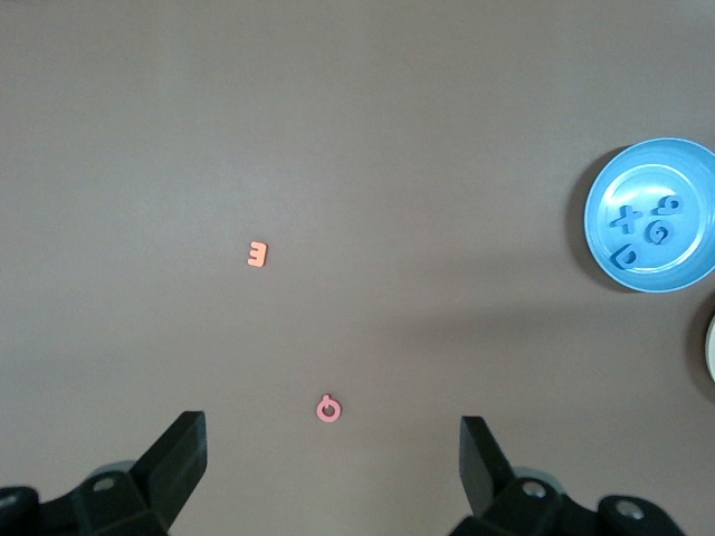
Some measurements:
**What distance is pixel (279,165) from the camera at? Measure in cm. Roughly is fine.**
58

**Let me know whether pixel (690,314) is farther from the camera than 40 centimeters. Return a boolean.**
True

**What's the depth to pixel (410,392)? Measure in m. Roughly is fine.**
0.61

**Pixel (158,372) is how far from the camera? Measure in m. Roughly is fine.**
0.61

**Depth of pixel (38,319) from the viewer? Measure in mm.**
602

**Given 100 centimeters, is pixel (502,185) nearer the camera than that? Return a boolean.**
True

